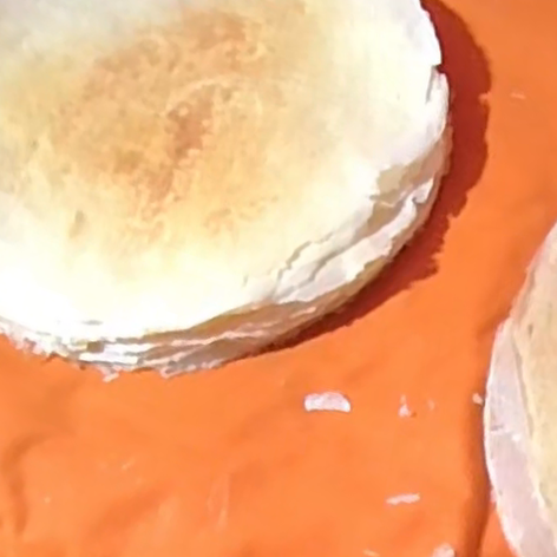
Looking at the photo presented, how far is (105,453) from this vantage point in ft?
1.623

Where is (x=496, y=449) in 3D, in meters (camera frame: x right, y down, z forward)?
(0.131, 0.102, 0.480)

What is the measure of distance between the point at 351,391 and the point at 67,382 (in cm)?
18.1

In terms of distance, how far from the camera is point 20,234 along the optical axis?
1.799 feet

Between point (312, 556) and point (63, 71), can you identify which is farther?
point (63, 71)

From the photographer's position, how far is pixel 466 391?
1.629 feet

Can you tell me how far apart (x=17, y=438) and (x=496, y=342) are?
30.2 centimetres

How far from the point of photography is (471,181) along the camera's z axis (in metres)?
0.580

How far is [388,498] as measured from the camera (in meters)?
0.468

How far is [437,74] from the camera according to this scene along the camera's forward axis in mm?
573

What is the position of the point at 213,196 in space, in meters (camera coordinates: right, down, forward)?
(-0.044, -0.055, 0.552)

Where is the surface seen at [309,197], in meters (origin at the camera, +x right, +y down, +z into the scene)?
(0.020, -0.052, 0.532)

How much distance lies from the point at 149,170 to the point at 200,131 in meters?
0.047

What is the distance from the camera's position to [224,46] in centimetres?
62.5

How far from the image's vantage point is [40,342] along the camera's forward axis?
52.0cm

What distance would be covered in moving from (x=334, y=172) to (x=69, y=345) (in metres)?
0.203

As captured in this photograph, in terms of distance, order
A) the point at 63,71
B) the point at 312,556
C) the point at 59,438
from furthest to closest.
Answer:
the point at 63,71 > the point at 59,438 > the point at 312,556

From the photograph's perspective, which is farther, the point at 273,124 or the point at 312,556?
the point at 273,124

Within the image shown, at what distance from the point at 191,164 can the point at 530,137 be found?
0.807 feet

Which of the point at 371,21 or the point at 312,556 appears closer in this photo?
the point at 312,556

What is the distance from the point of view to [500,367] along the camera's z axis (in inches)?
19.70

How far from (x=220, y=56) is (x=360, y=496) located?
34.1 centimetres

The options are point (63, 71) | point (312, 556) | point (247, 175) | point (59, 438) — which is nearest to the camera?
point (312, 556)
